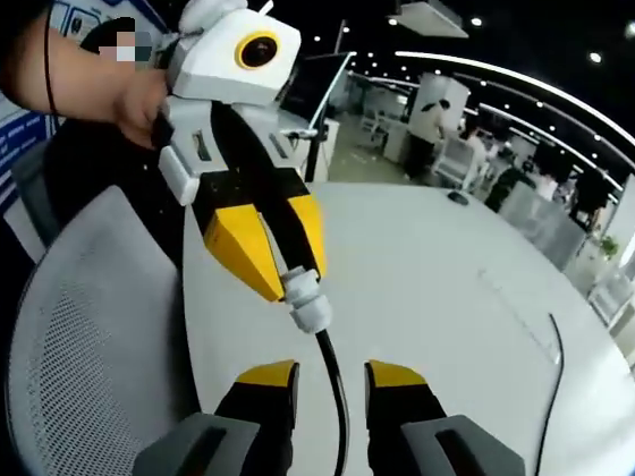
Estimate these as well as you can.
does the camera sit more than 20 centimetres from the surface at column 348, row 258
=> Yes.
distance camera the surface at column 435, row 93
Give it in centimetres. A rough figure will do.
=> 411 centimetres.
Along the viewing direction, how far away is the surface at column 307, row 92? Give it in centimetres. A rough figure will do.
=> 63 centimetres.
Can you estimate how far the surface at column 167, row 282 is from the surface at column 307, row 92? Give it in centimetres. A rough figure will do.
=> 63 centimetres.
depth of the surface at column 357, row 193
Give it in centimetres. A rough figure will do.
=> 67 centimetres.
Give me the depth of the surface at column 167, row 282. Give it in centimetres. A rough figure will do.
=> 28 centimetres.
